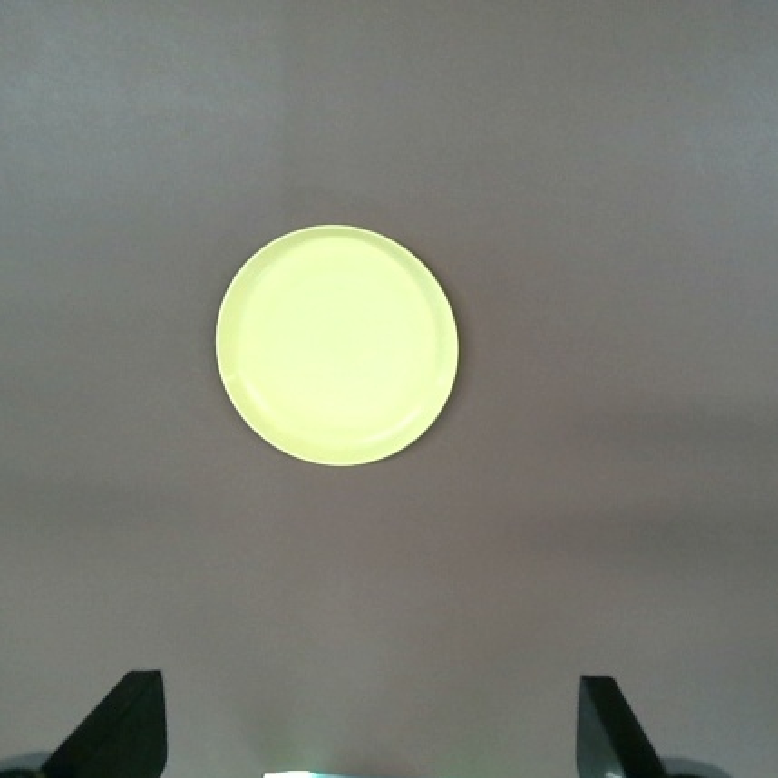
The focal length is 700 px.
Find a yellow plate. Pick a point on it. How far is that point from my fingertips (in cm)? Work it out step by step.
Where the fingertips would meet: pixel (379, 693), depth: about 16.4 cm
Yellow plate: pixel (334, 330), depth: about 54.7 cm
Forward = object depth - fingertip depth = 54.7 - 16.4 = 38.3 cm
Right of the fingertips: about -6.0 cm
Down from the fingertips: about -14.3 cm
Distance = sqrt(forward^2 + right^2 + down^2) = sqrt(38.3^2 + (-6.0)^2 + (-14.3)^2) = 41.3 cm
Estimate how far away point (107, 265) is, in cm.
53.7
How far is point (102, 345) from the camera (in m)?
0.556
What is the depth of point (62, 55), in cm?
49.5
